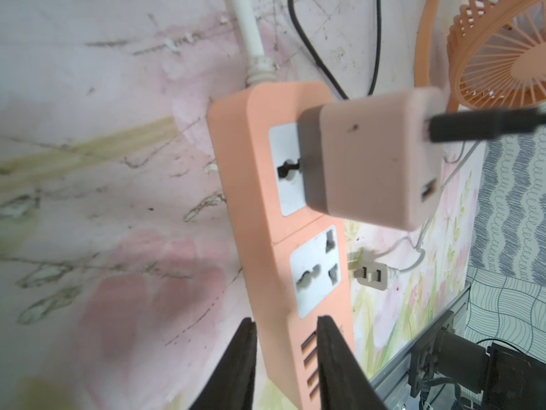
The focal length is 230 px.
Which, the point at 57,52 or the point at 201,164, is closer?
the point at 57,52

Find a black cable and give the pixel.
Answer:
(478, 123)

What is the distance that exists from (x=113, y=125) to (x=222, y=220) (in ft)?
0.176

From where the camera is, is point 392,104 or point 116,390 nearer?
point 392,104

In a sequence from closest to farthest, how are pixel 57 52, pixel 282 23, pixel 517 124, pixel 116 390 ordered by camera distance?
pixel 517 124 < pixel 57 52 < pixel 116 390 < pixel 282 23

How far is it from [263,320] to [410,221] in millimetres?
88

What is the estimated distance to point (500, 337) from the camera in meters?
0.540

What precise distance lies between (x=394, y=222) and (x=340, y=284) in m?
0.068

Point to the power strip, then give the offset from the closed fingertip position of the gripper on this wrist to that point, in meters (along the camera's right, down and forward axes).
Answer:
(266,214), offset (-0.008, -0.045, -0.008)

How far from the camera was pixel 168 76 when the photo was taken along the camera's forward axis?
89 millimetres

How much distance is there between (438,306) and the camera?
391 millimetres

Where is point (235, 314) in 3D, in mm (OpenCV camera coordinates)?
(-19, 53, 123)

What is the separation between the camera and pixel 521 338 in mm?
511

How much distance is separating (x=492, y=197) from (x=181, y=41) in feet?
2.462

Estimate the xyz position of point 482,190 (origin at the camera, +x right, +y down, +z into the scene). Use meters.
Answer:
(0.546, -0.036, 0.564)

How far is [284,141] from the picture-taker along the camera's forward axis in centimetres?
8.9

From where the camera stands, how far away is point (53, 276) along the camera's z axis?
0.077 m

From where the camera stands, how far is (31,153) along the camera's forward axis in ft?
0.232

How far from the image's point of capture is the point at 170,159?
0.308 ft

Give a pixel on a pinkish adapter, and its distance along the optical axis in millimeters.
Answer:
(372, 156), 69 millimeters
